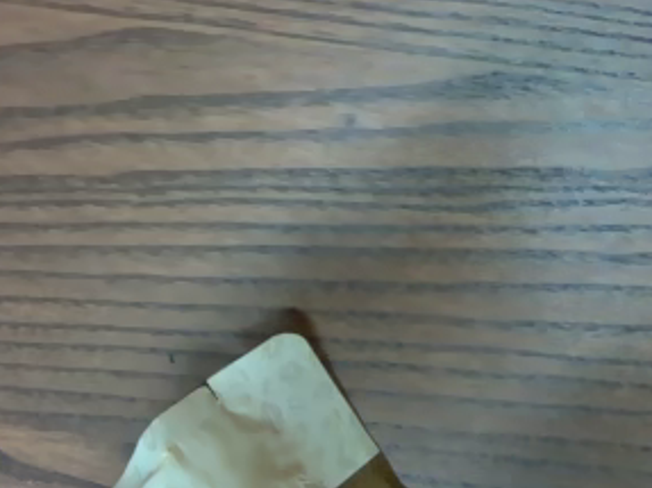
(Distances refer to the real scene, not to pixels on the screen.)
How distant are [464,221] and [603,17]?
0.065 meters

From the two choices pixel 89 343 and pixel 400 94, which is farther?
pixel 89 343

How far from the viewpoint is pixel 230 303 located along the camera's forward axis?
21.1cm

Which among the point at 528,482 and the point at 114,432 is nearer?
the point at 528,482

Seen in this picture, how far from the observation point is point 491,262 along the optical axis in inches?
7.72

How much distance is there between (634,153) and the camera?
18.8 cm

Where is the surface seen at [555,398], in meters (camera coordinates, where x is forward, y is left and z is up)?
(0.194, -0.062, -0.042)

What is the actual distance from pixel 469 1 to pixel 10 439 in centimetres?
18.2

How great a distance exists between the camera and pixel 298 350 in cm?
20.2

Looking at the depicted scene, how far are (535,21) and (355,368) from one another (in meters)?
0.106

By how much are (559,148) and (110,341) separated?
138mm

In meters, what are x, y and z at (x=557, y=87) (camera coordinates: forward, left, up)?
(0.191, -0.062, 0.042)

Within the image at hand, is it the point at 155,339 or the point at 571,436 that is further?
the point at 155,339

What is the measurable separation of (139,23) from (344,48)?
0.058 metres

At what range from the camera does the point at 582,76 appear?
0.190 meters

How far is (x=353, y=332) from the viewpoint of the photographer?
8.04 inches

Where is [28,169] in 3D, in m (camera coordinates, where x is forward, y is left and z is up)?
(0.221, 0.085, 0.021)

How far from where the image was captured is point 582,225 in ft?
0.627

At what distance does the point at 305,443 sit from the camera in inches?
7.82

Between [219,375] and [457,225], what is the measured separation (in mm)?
75

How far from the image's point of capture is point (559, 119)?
191mm
